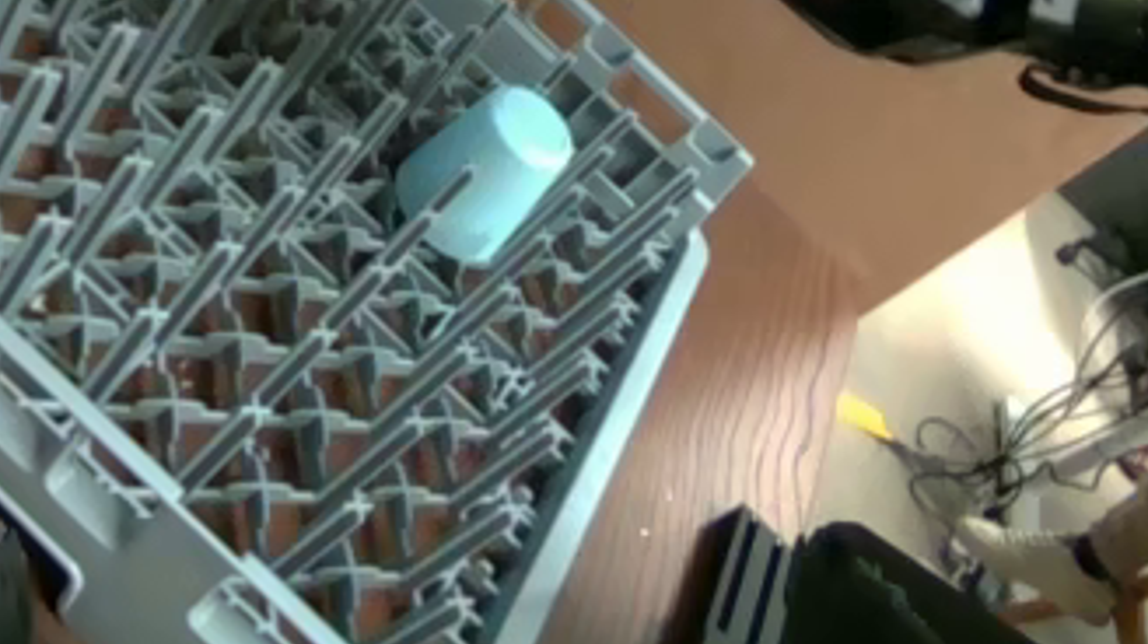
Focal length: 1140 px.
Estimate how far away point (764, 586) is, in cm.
62.2
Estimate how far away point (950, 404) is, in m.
2.687
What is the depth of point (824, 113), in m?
0.909
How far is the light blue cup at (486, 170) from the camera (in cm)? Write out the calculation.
Physical size ≈ 9.3 cm
Edge pixels: (434, 223), (552, 105)
Size in pixels = √((552 − 434)² + (223 − 105)²) = 167 px
Depth = focal length × physical size ÷ size in pixels = 1140 × 9.3 ÷ 167 = 63.5 cm
